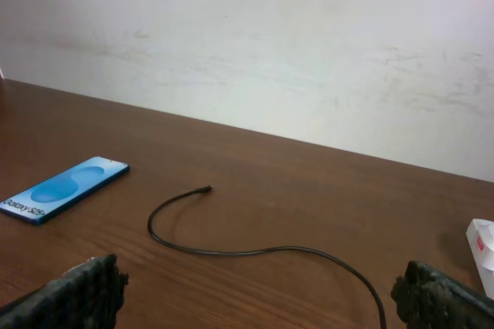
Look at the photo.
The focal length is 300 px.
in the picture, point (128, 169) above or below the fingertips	above
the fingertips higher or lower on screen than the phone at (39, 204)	lower
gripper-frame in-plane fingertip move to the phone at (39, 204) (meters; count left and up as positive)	(0.29, -0.14)
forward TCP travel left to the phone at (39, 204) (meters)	0.25
